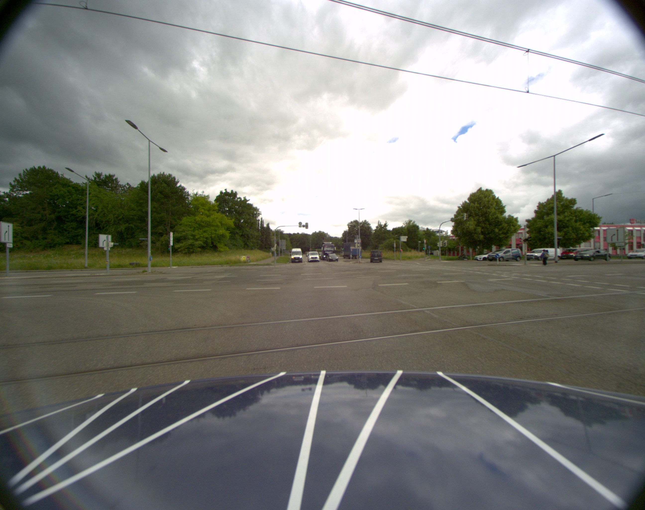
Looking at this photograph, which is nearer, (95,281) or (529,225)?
(95,281)

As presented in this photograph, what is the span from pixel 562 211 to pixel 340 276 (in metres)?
46.8

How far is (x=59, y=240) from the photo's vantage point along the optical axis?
3610cm

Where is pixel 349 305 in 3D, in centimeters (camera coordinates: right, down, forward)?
(99, 190, 891)

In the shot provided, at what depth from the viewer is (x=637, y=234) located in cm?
5517

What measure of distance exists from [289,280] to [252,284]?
2260 mm

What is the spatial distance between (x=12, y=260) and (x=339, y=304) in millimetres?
45843

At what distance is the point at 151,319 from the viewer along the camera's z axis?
6.05 m

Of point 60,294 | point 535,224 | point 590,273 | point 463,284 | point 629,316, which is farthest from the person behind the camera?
point 535,224

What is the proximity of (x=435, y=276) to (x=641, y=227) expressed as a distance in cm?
7873

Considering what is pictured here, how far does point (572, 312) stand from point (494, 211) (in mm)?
38184

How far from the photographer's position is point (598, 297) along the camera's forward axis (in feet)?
31.0

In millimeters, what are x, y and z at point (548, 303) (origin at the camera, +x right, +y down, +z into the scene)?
(8497, 1733, 8565)

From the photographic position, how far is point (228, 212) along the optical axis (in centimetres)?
5775

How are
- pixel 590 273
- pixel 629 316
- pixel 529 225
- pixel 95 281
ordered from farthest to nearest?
pixel 529 225, pixel 590 273, pixel 95 281, pixel 629 316

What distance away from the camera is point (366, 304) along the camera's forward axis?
8984 mm

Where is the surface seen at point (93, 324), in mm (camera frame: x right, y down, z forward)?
(-5892, 1706, 5786)

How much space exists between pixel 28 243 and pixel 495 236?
73.8m

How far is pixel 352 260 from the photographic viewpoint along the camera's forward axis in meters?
49.3

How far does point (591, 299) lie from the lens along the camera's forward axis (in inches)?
359

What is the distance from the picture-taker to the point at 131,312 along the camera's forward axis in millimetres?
6882

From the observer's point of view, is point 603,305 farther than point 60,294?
No

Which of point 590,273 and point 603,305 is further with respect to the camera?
point 590,273
